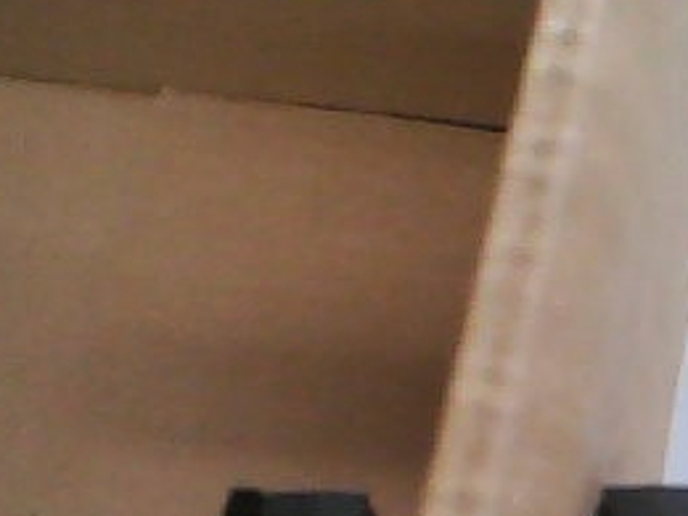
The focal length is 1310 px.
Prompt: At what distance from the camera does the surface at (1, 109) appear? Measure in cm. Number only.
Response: 37.0

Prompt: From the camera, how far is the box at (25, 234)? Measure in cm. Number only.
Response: 35.3

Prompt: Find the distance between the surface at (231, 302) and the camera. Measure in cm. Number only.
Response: 33.7

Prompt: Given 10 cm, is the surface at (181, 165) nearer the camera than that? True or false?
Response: False.

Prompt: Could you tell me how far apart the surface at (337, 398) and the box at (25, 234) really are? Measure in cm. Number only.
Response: 9.4

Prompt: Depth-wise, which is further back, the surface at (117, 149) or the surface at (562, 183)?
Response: surface at (117, 149)

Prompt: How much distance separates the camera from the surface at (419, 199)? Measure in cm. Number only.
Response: 35.9

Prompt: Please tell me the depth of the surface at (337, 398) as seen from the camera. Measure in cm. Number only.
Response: 33.5

